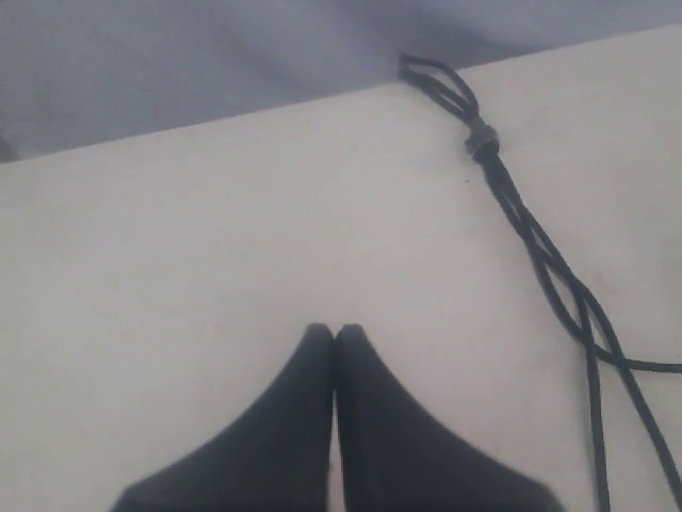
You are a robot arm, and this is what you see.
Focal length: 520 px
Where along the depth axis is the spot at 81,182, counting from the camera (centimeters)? Approximately 52.4 centimeters.
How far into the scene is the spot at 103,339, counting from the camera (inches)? Approximately 16.4 inches.
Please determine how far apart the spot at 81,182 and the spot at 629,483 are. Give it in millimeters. Approximately 520 millimeters.
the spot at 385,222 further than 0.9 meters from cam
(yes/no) No.
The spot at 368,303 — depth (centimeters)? Approximately 42.5 centimeters.
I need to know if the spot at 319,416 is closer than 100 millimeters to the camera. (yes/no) Yes.
